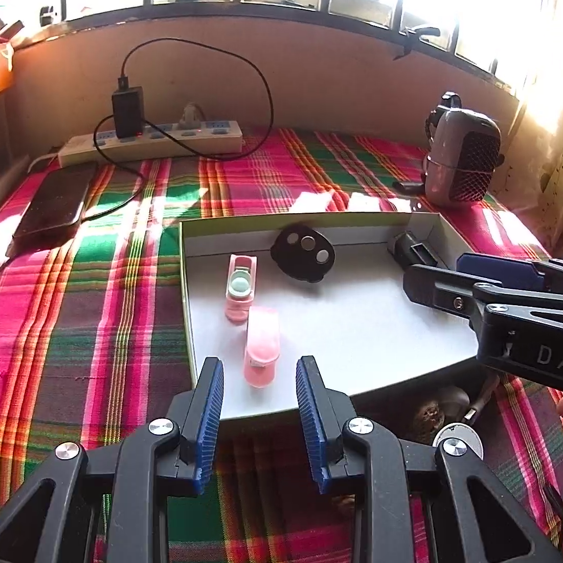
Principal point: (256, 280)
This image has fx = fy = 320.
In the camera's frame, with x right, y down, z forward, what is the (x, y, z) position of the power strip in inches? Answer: (-2.1, -7.4, 14.6)
